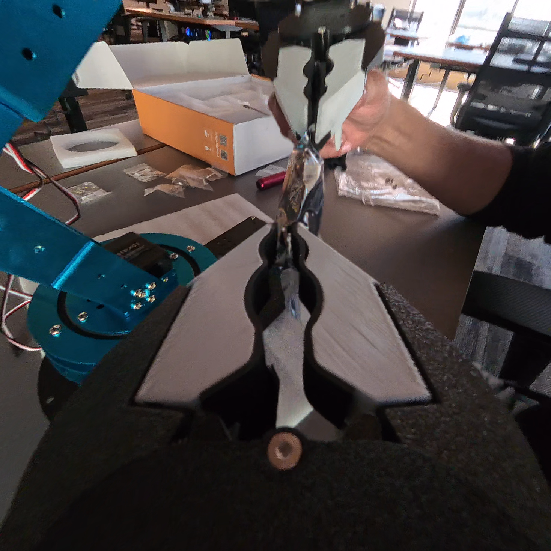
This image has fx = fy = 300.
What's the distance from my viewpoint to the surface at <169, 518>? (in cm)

It's 4.7 centimetres away.

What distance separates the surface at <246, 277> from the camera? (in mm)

Estimated at 99 millimetres.

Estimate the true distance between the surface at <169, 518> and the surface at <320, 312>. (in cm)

Best guess: 5.8 centimetres.

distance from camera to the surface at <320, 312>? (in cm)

It's about 9.1 centimetres away.

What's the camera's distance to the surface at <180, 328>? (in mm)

Roughly 82 millimetres.

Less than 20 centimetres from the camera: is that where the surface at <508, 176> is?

no

